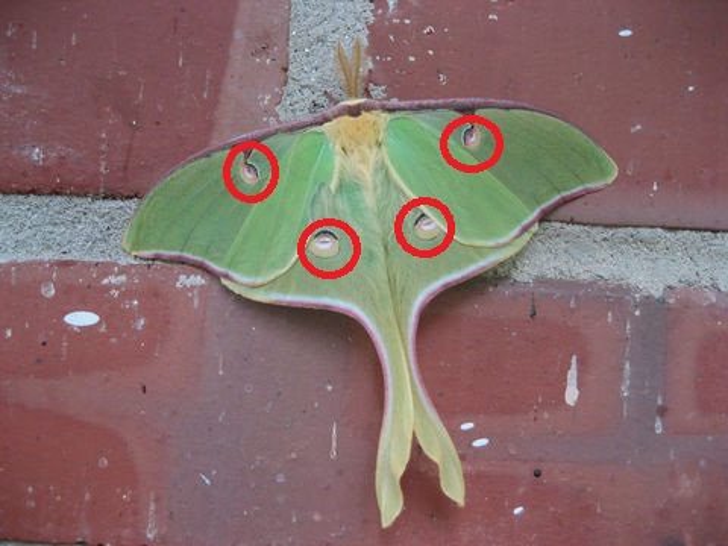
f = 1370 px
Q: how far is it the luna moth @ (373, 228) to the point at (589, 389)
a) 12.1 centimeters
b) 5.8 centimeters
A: b
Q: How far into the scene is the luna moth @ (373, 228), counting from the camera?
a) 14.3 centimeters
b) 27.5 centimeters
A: b
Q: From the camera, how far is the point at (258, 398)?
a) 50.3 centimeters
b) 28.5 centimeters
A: b
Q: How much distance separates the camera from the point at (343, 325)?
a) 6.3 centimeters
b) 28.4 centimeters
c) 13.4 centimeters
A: b
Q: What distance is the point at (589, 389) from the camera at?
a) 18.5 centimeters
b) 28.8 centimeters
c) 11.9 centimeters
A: b
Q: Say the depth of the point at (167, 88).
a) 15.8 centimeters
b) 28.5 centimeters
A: b
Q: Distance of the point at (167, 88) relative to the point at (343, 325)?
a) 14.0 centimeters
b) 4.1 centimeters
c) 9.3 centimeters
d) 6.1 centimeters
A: d
